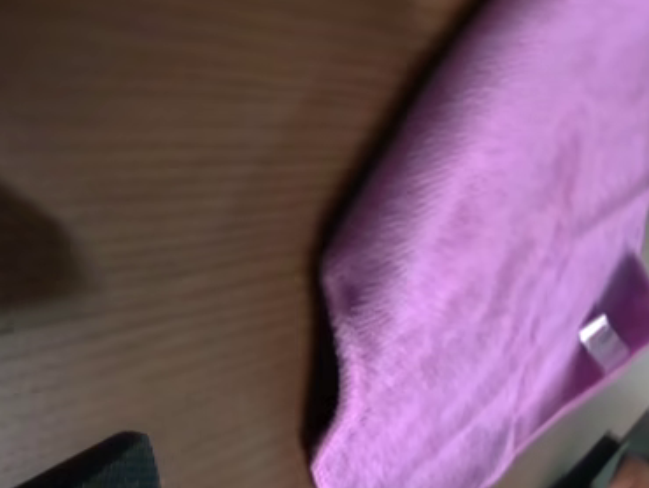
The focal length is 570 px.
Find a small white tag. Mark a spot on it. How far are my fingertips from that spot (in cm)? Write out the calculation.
Where the fingertips would meet: at (405, 462), depth ≈ 9.5 cm
Small white tag: at (607, 348), depth ≈ 37.0 cm
Ahead = object depth - fingertip depth = 37.0 - 9.5 = 27.5 cm
Right of the fingertips ≈ 12.9 cm
Down from the fingertips ≈ 2.3 cm
Total distance = √(ahead² + right² + down²) = √(27.5² + 12.9² + 2.3²) = 30.5 cm
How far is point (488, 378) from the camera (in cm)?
27.5
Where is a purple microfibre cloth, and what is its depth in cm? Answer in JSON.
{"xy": [483, 251], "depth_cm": 22.4}
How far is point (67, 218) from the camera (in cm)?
10.2
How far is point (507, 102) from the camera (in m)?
0.170
